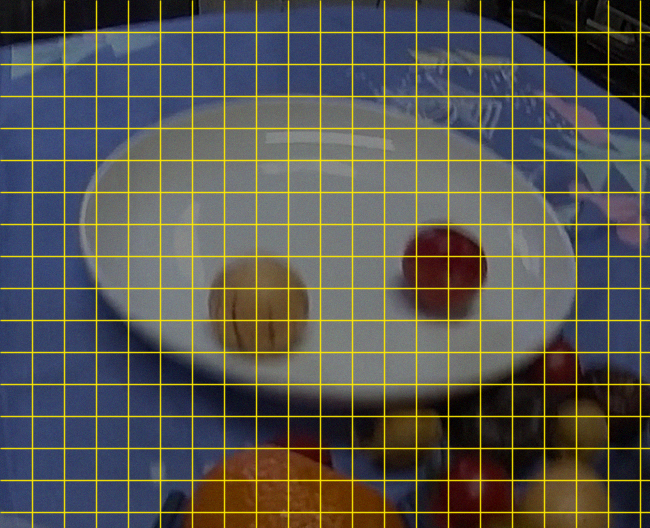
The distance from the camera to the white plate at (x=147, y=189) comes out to twelve inches.
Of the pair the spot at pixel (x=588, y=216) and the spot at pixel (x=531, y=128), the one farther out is the spot at pixel (x=531, y=128).
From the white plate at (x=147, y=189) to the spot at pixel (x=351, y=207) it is five inches.
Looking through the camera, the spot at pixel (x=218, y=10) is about fifty-three inches away.
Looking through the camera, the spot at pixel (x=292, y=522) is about four inches away.
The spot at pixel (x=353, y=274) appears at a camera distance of eleven inches.
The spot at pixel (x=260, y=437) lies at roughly eight inches from the camera.
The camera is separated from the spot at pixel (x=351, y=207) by thirteen inches.
